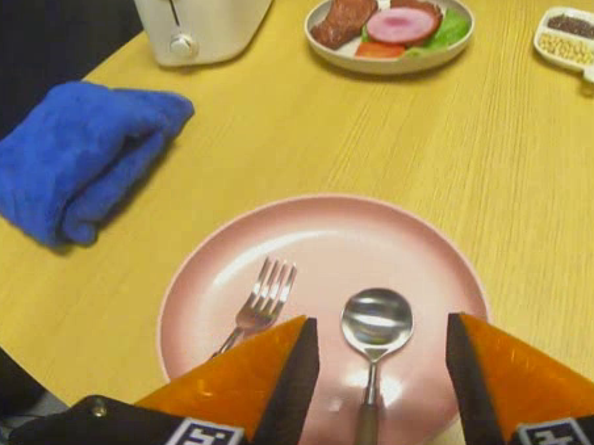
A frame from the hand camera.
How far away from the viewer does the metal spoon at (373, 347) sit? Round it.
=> About 0.26 m from the camera.
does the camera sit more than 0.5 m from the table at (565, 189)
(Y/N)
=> N.
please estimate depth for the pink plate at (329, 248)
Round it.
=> Its depth is about 0.30 m.
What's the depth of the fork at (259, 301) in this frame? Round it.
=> 0.29 m from the camera.
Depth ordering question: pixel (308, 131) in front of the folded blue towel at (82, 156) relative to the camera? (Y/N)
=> N.
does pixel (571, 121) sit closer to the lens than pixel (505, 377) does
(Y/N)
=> N.
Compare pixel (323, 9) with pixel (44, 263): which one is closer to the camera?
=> I'd say pixel (44, 263).
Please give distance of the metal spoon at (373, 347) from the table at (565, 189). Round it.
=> ~0.21 m
